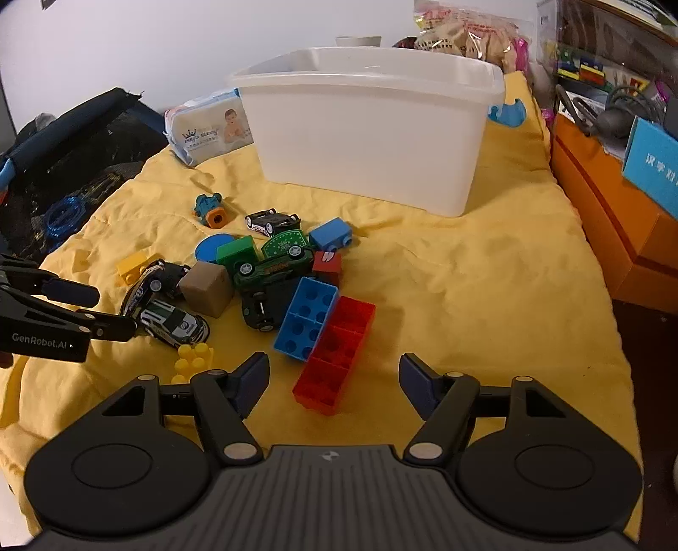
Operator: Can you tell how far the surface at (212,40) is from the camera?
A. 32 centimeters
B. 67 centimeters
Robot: B. 67 centimeters
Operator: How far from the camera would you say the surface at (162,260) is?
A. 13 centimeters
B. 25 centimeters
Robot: B. 25 centimeters
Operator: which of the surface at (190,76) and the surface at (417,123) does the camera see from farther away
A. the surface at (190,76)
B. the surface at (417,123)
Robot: A. the surface at (190,76)
